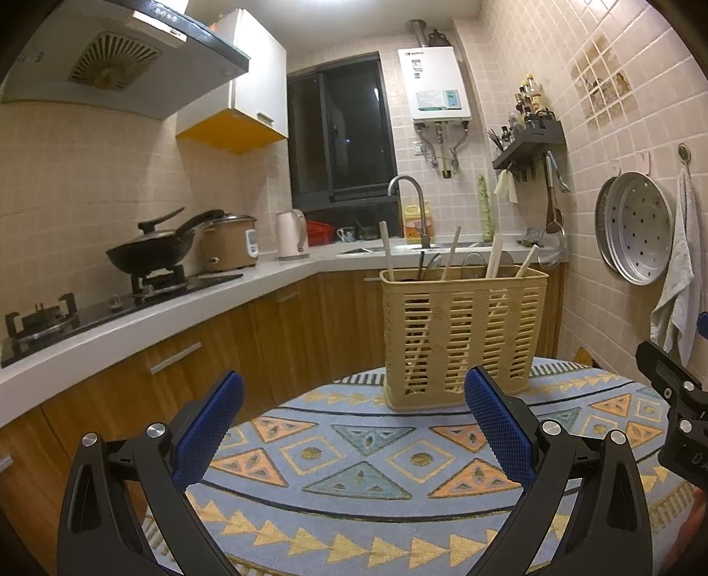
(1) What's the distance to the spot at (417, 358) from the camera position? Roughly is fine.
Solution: 27 centimetres
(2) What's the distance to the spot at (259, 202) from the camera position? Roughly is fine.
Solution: 149 centimetres
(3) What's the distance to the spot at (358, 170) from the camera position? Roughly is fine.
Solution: 163 centimetres
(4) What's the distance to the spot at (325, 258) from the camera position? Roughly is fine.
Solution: 112 centimetres
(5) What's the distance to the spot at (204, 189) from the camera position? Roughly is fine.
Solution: 120 centimetres
